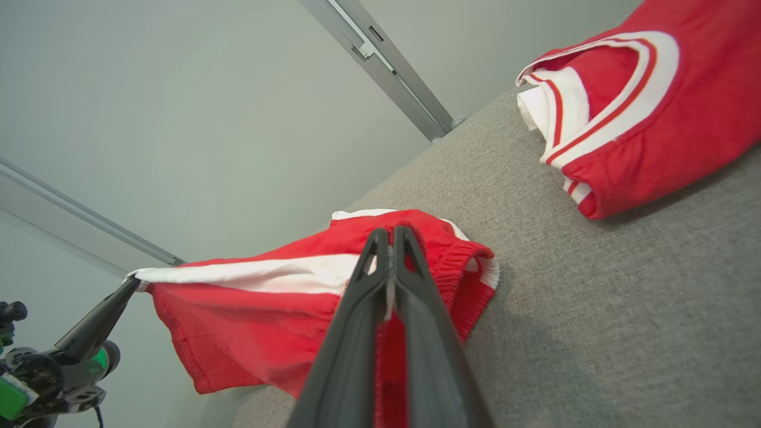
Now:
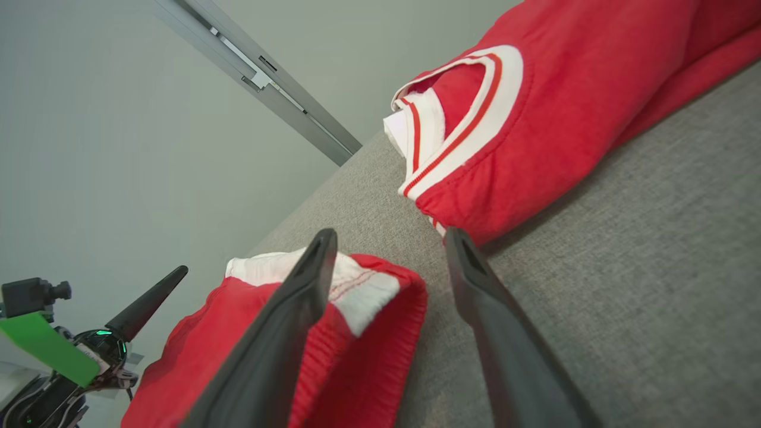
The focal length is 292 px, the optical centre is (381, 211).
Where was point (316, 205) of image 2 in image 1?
[423, 170]
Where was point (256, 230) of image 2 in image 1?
[342, 191]
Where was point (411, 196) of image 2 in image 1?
[556, 164]
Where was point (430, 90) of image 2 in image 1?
[570, 69]
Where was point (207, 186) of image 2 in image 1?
[306, 147]
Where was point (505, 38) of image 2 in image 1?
[656, 24]
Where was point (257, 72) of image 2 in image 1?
[364, 41]
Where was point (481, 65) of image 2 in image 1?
[630, 49]
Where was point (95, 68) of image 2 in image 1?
[228, 33]
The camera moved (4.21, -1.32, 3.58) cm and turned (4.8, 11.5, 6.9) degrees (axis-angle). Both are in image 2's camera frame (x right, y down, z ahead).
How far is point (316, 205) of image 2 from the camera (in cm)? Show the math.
Same point in image 1: (423, 170)
Lens distortion: small
Without the rotation = (423, 170) rotated by (-4.8, -11.5, -6.9) degrees = (360, 194)
Shift in x = 360 − 316 = 44 px
Pixels from centre = 360 − 381 = -21 px
Depth = (focal length × move right − pixels from centre × move ahead) ÷ shift = (292 × 4.21 − (-21) × 3.58) ÷ 44 = (1229.32 − (-75.18)) ÷ 44 = 1304.5 ÷ 44 = 29.6 cm
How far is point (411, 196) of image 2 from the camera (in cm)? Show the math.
Same point in image 1: (556, 164)
Lens distortion: small
Without the rotation = (556, 164) rotated by (-4.8, -11.5, -6.9) degrees = (478, 177)
Shift in x = 478 − 411 = 67 px
Pixels from centre = 478 − 381 = 97 px
Depth = (focal length × move right − pixels from centre × move ahead) ÷ shift = (292 × 4.21 − 97 × 3.58) ÷ 67 = (1229.32 − 347.26) ÷ 67 = 882.06 ÷ 67 = 13.2 cm
